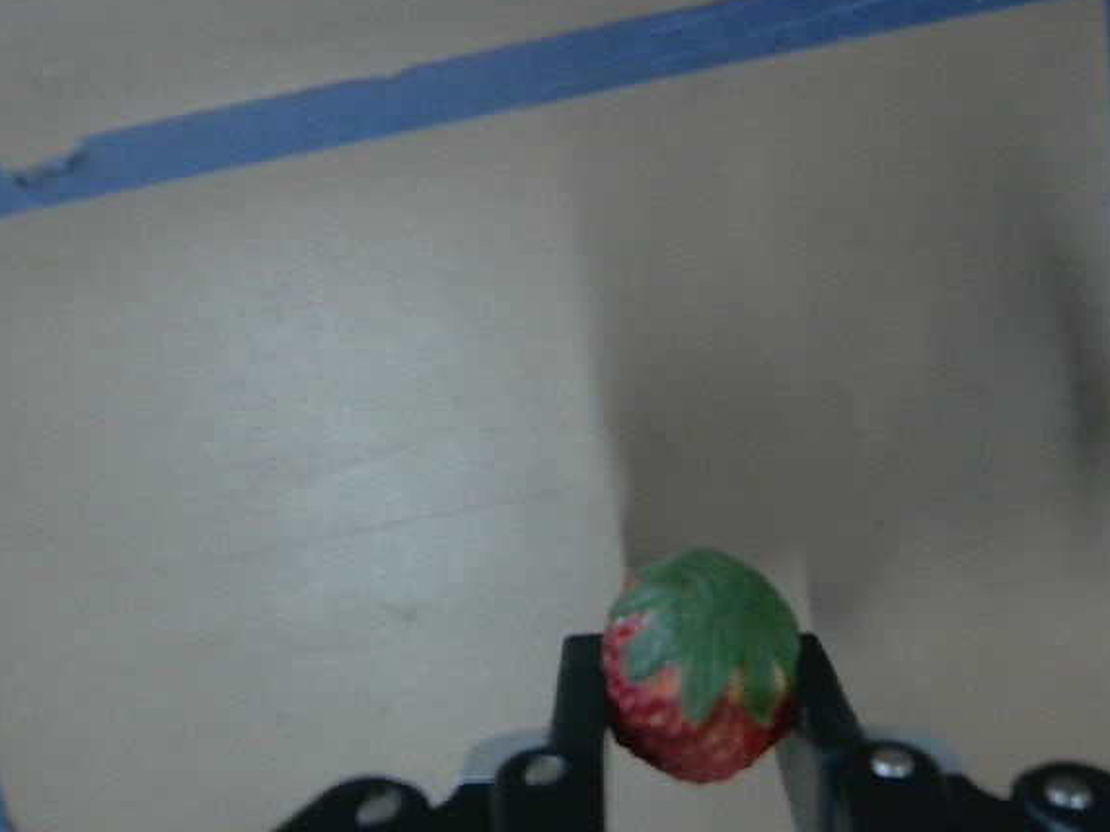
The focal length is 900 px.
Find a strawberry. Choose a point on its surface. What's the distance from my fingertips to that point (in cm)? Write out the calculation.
Where the fingertips would meet: at (690, 693), depth ~ 16.0 cm
Strawberry: at (700, 638), depth ~ 12.6 cm
Ahead = object depth - fingertip depth = 12.6 - 16.0 = -3.4 cm
Right of the fingertips ~ -0.1 cm
Down from the fingertips ~ -2.0 cm
Total distance = sqrt(ahead**2 + right**2 + down**2) = sqrt((-3.4)**2 + (-0.1)**2 + (-2.0)**2) = 3.9 cm
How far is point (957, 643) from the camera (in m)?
0.17
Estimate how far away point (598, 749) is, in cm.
12.2
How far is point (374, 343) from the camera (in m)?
0.16
